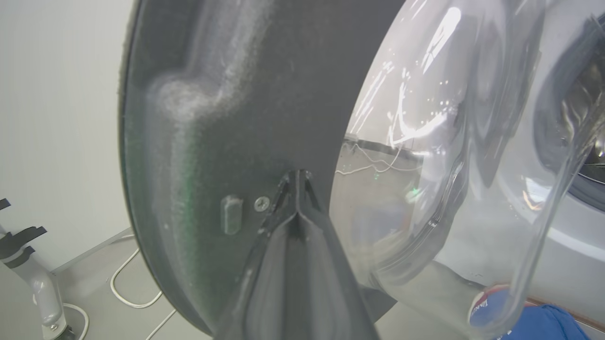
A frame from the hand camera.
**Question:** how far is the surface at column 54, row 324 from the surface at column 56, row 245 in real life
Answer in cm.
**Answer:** 30.1 centimeters

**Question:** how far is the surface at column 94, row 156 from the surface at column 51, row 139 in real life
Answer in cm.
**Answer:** 11.7 centimeters

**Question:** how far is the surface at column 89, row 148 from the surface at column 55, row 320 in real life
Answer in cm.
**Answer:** 48.6 centimeters

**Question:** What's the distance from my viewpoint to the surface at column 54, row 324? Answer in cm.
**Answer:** 53.9 centimeters

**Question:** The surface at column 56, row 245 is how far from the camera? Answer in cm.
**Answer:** 73.0 centimeters

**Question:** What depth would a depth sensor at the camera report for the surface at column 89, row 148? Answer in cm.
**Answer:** 71.4 centimeters

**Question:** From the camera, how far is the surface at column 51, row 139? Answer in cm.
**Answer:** 64.1 centimeters

